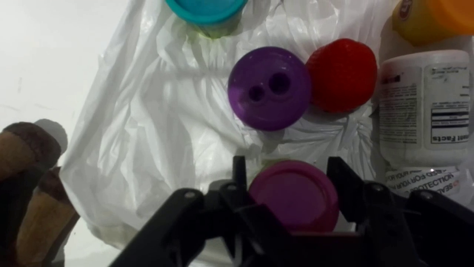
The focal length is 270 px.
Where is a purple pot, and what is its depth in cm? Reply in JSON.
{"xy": [268, 89], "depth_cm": 14.1}
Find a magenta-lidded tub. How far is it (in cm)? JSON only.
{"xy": [296, 194], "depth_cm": 14.3}
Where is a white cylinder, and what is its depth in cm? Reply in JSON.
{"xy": [424, 107], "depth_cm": 15.3}
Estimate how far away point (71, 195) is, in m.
0.143
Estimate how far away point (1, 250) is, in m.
0.180
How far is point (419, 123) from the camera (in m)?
0.155
